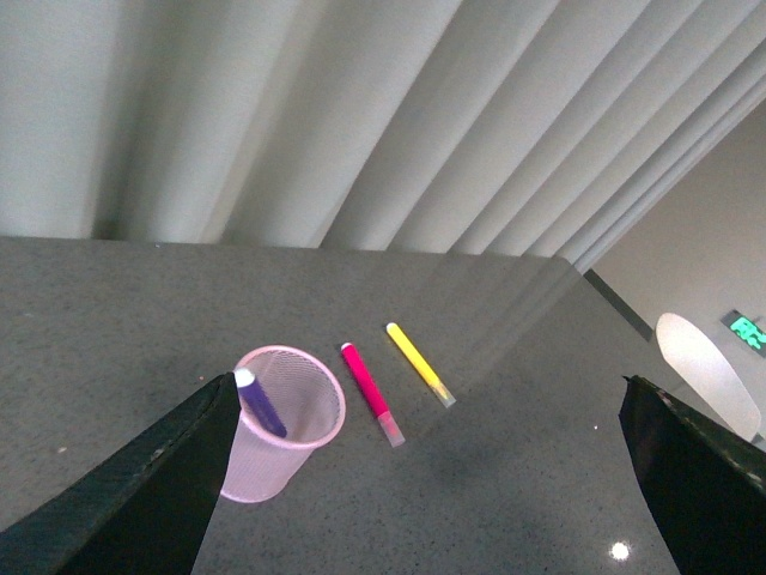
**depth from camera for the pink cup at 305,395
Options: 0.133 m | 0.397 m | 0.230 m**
0.397 m

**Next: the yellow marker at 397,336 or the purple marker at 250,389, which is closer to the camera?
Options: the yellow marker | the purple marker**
the purple marker

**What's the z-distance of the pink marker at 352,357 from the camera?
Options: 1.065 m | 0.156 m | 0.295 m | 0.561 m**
0.561 m

